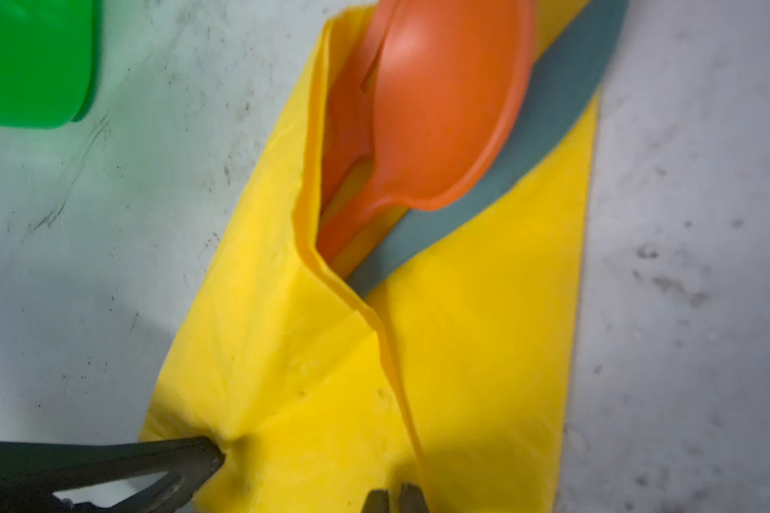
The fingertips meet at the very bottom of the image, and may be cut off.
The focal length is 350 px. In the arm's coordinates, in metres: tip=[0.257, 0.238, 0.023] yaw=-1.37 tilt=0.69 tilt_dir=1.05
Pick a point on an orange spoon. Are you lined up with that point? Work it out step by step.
Orange spoon: pixel (457, 46)
Going straight down, the gripper lands at: (401, 493)
Error right in the image ~ 0.023 m
Error up in the image ~ 0.099 m
Image right, in the arm's axes = (cos(yaw), sin(yaw)) = (cos(-1.37), sin(-1.37)) = (0.199, -0.980)
Image up, in the arm's axes = (-sin(yaw), cos(yaw)) = (0.980, 0.199)
Move = error right * image right + error up * image up = 0.023 * (0.199, -0.980) + 0.099 * (0.980, 0.199) = (0.102, -0.003) m
Goal = tip + move = (0.257, 0.238) + (0.102, -0.003) = (0.359, 0.235) m
Distance to move = sqrt(0.102**2 + (-0.003)**2) = 0.102 m
Lined up (within 0.02 m)? 0.102 >= 0.02, so no
